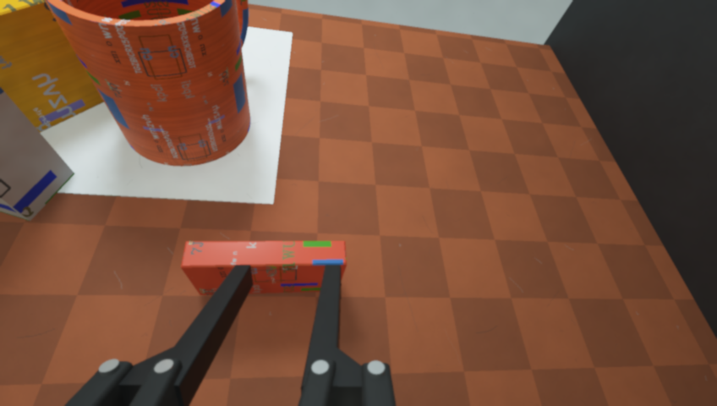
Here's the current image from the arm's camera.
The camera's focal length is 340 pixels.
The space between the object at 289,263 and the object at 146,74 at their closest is 8.5 cm.
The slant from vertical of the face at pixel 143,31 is 0 deg.
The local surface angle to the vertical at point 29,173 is 0 deg.
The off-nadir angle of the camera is 34 deg.
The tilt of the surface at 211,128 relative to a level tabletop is 90 deg.
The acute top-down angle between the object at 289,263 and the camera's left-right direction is 5 deg.
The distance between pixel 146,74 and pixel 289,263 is 12.8 cm.
